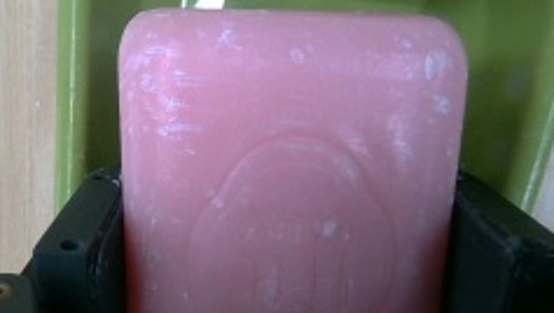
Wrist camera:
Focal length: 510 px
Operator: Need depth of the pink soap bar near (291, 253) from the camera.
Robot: 2.8 in
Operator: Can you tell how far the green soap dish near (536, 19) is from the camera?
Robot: 3.6 in
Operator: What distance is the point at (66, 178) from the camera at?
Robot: 3.6 in
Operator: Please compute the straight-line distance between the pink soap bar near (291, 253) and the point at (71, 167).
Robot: 1.9 in
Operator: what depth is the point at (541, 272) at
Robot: 2.8 in
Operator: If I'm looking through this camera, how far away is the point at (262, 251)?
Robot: 2.8 in
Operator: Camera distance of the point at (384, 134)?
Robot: 2.8 in
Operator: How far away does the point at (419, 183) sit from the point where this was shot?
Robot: 2.9 in
